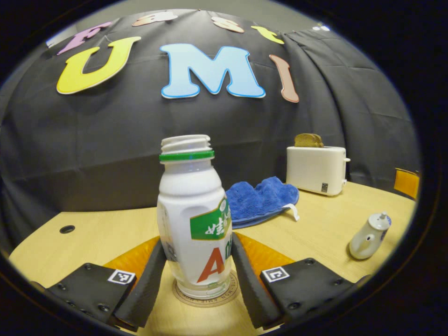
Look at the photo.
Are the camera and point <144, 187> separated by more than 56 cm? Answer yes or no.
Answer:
no
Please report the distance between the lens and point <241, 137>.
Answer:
Somewhere near 46.9 cm.
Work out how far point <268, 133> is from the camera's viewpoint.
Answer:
The camera is 51.5 cm from point <268, 133>.
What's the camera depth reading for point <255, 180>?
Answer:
52.7 cm.
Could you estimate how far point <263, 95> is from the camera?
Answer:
I'd estimate 47.4 cm.
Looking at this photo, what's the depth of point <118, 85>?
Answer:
Maybe 30.2 cm.
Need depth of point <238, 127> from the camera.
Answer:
That's 45.9 cm.
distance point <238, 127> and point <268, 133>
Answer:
They're about 13.0 cm apart.
